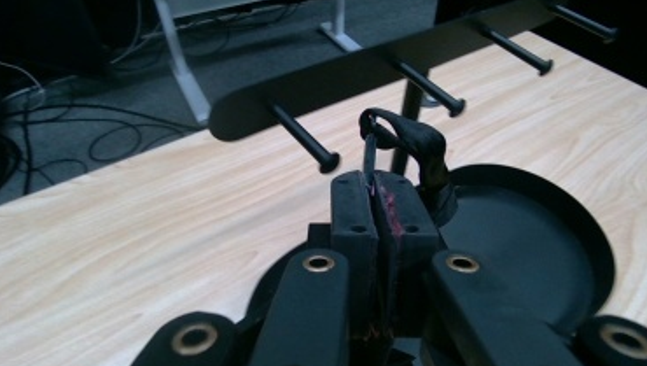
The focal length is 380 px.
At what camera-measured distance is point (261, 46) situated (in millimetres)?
1739

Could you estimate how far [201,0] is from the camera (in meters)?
1.44

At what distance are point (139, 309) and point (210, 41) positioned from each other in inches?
67.03

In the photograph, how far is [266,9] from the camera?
1.95 meters

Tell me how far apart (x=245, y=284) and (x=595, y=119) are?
0.43m

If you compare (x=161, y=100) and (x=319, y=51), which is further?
(x=319, y=51)

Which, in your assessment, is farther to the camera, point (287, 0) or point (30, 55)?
point (287, 0)

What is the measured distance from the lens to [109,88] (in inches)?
60.30

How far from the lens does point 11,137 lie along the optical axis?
1.34 m

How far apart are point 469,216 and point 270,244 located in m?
0.18

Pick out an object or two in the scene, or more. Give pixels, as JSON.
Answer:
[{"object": "black strap", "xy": [406, 144]}]

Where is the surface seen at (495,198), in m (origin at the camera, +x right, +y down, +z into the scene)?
(0.162, 0.015, 0.354)

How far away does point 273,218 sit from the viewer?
34.6 centimetres

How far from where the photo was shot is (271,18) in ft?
6.28

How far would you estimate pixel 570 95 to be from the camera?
0.47 metres

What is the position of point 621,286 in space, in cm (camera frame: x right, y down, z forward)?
(24.0, 8.3, 29.8)

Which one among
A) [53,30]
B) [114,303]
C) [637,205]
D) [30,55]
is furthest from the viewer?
[30,55]

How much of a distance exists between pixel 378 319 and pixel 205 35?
194.8cm
